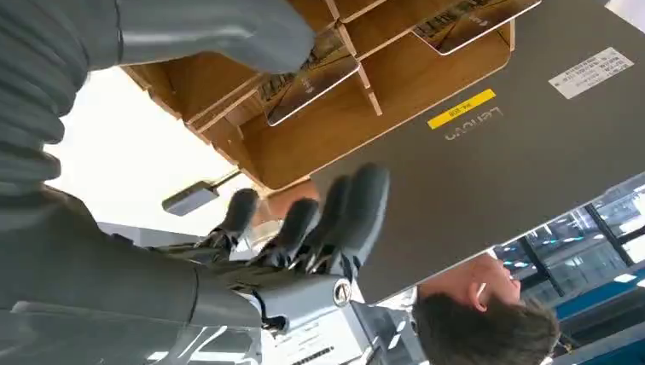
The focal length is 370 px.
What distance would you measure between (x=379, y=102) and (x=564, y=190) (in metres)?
0.193

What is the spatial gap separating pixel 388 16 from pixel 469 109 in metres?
0.205

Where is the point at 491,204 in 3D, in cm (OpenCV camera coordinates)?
(15.5, 2.0, 34.3)

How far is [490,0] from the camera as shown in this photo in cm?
20.4

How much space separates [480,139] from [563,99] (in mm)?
84

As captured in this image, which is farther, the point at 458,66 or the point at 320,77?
the point at 458,66

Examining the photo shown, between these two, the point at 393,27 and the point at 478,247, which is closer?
the point at 393,27

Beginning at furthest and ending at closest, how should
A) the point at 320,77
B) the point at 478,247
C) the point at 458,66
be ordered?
the point at 478,247, the point at 458,66, the point at 320,77

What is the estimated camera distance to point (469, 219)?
1.127ft

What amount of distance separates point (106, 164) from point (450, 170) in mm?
358

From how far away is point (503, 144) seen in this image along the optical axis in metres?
0.363

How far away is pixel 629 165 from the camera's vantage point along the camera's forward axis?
31.7 centimetres

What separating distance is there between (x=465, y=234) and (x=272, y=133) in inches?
7.78

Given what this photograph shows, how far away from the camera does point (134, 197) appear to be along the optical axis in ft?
1.551

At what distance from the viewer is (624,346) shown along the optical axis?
3.069 m

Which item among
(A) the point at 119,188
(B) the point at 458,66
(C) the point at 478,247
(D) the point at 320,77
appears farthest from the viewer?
(A) the point at 119,188

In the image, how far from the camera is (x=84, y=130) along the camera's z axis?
328 mm

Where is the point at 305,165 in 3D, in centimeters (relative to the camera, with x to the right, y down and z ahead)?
(-1.2, -1.2, 26.7)

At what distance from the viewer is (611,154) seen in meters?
0.325

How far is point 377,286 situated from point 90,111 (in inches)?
11.79

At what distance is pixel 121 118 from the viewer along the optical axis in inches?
13.23

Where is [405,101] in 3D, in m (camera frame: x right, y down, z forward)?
(0.058, -0.056, 0.261)

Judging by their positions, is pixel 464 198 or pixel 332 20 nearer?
pixel 332 20
